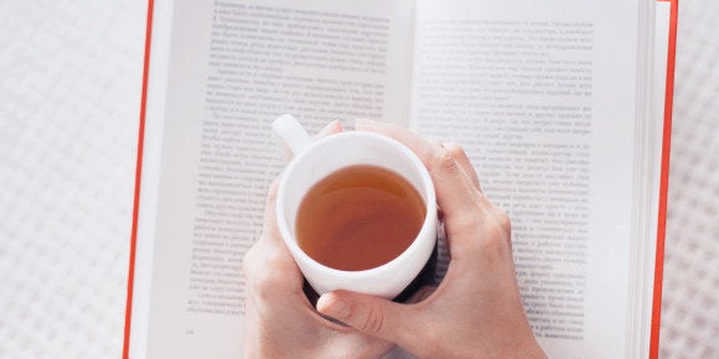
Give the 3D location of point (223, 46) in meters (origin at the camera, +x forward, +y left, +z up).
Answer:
(0.59, 0.11, 0.11)

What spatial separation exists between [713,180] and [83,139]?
585 millimetres

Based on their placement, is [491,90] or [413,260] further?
[491,90]

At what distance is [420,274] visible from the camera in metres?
0.47

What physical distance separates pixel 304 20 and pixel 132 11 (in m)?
0.22

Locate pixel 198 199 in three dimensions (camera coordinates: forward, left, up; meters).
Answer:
(0.59, 0.13, -0.02)

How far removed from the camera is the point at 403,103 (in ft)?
1.91

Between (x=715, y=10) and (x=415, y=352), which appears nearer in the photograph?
(x=415, y=352)

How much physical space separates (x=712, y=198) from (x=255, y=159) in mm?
408

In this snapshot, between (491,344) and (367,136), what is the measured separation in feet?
0.54

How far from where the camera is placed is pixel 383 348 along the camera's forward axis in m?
0.49

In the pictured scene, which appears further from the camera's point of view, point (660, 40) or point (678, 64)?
point (678, 64)

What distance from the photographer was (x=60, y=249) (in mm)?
696

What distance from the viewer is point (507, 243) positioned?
490 mm

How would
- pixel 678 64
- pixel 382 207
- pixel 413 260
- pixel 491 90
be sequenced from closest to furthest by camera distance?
1. pixel 413 260
2. pixel 382 207
3. pixel 491 90
4. pixel 678 64

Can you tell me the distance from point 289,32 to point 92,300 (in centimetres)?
31

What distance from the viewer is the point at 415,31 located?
1.91 ft

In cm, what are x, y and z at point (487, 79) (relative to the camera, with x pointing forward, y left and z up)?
(58, -10, 8)

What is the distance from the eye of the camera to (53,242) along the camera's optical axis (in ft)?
2.29

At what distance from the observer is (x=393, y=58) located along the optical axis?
581mm

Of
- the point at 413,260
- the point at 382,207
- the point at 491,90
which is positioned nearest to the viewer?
the point at 413,260

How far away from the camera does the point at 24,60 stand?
73cm

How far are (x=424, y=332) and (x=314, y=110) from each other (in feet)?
0.68
